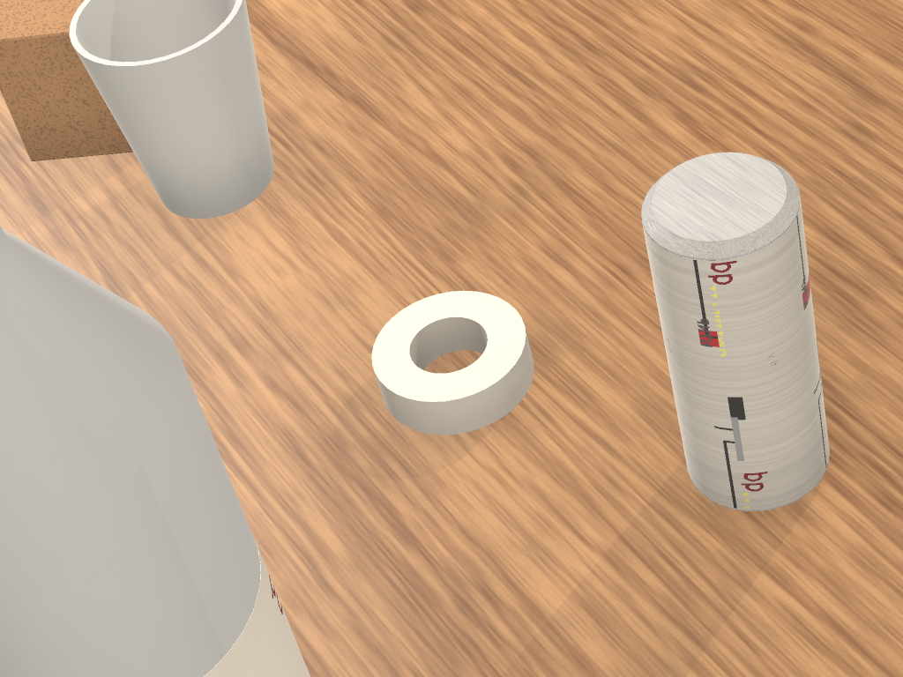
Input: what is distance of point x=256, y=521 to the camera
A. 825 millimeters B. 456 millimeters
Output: A.
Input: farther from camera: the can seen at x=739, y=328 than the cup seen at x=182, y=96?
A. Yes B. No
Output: B.
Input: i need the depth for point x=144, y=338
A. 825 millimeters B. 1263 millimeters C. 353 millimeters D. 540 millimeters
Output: D.
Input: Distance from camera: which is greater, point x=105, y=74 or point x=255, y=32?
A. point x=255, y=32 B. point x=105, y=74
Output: A.
